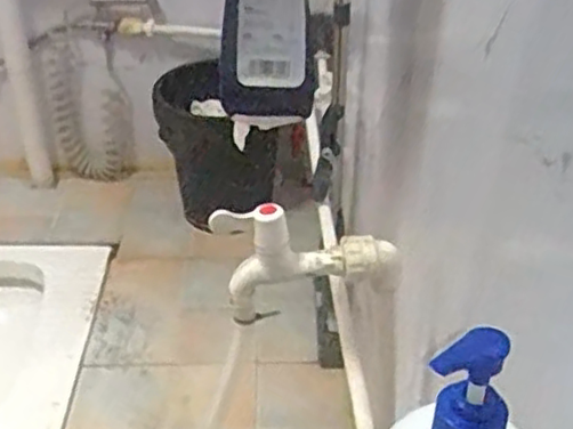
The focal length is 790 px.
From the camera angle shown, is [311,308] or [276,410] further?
[311,308]

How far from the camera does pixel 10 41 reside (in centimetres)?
161.4

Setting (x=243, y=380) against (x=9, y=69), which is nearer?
(x=243, y=380)

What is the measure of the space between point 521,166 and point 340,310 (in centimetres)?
30.8

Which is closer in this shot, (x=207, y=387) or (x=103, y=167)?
(x=207, y=387)

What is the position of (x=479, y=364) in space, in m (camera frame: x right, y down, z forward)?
(0.079, 0.061, 0.318)

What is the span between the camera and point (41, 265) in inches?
61.74

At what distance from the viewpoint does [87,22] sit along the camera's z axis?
162.1 cm

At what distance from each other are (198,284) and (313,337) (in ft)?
1.050

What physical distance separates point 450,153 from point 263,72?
12.42 inches

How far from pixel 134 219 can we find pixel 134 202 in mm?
38

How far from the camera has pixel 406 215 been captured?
109.2 centimetres

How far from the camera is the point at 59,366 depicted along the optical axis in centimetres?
140.4

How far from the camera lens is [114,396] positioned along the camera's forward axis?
1.312 metres

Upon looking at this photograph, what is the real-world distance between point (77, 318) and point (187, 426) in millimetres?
365

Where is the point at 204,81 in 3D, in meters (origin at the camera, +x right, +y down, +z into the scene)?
(-0.164, -0.268, 1.588)

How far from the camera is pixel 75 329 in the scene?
146.4 centimetres

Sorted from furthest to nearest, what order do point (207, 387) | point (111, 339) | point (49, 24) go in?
point (49, 24) → point (111, 339) → point (207, 387)

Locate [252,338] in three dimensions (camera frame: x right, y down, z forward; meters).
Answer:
(-0.060, 0.223, 1.429)

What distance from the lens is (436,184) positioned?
39.93 inches

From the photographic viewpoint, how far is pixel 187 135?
164.5cm

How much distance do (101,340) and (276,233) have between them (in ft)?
2.872

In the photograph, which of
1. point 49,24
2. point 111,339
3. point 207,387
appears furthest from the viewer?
point 49,24
